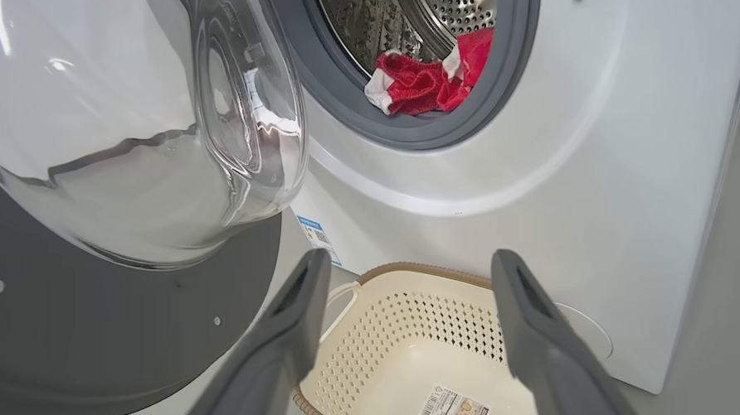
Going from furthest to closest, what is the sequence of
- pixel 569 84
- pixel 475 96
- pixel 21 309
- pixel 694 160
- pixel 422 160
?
1. pixel 422 160
2. pixel 475 96
3. pixel 569 84
4. pixel 694 160
5. pixel 21 309

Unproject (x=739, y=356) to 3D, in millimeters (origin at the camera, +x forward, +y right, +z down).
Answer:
(439, 431, 175)

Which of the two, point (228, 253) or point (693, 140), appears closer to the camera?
point (693, 140)

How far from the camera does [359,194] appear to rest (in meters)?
0.553

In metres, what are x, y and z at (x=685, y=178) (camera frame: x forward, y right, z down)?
(0.264, 0.219, -0.020)

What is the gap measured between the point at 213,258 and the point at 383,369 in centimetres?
33.6

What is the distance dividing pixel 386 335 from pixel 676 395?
358 millimetres

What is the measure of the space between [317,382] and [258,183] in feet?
0.898

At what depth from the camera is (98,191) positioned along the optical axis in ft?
0.809

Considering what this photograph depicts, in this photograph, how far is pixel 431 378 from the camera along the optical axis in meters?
0.540

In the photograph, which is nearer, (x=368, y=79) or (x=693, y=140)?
(x=693, y=140)

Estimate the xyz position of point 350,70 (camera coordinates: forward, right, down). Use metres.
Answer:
(0.523, -0.025, -0.178)

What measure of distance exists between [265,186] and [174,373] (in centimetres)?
15.0

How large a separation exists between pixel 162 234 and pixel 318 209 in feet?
1.241

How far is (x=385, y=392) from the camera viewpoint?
1.800 ft

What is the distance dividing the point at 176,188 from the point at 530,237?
0.315 meters

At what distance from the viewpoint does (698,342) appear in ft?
1.533

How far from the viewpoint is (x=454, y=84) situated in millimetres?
464

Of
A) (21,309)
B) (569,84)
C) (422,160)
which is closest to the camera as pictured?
(21,309)

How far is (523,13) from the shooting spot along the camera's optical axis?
0.285 metres

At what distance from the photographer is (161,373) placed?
288mm

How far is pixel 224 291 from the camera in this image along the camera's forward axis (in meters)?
0.352
